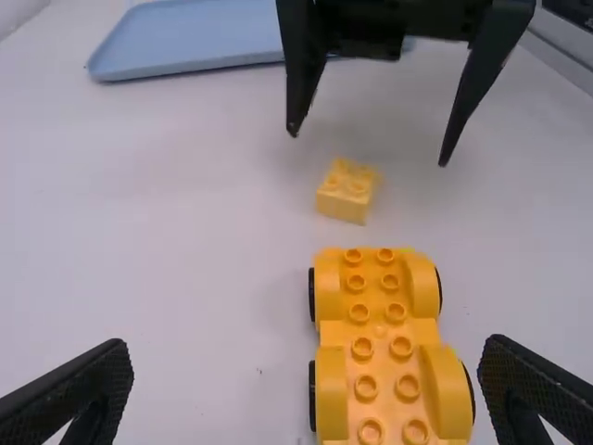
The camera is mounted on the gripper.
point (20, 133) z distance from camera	13.3 inches
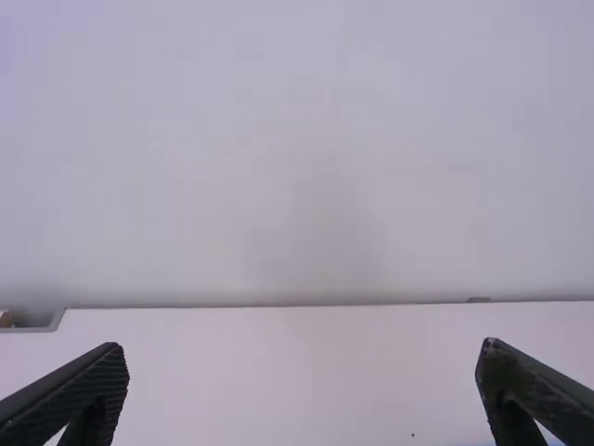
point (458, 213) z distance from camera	16.3 inches
